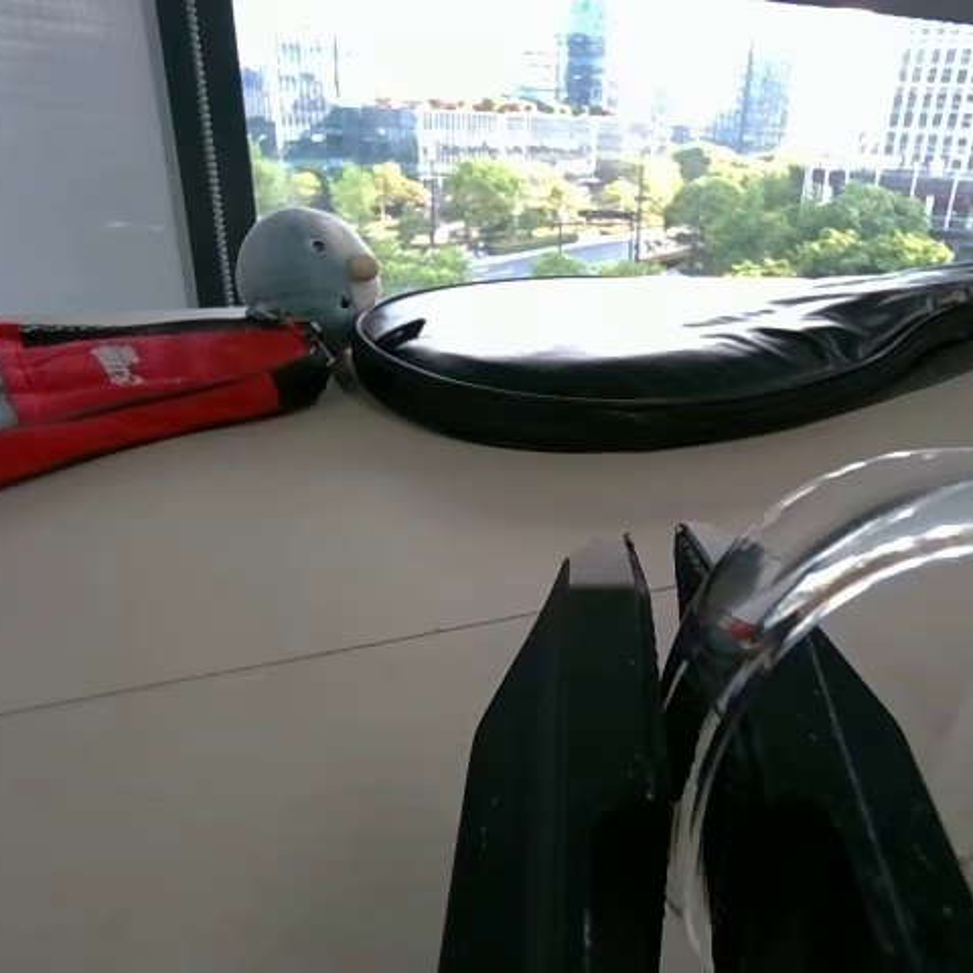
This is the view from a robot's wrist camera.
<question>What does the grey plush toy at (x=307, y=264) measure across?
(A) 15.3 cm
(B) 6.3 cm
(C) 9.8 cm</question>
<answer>B</answer>
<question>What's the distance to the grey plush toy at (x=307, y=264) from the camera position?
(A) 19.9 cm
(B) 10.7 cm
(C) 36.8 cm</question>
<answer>C</answer>
